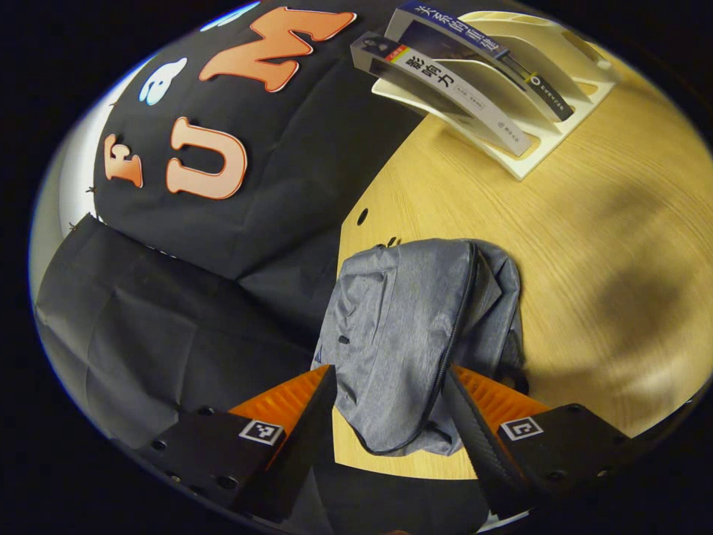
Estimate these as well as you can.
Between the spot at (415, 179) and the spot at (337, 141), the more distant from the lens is the spot at (337, 141).
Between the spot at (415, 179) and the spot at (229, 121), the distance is 56 cm.
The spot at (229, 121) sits 48 cm from the camera.
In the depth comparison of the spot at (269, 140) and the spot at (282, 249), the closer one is the spot at (269, 140).
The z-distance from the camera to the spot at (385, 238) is 49 cm.
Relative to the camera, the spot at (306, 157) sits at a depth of 62 cm.
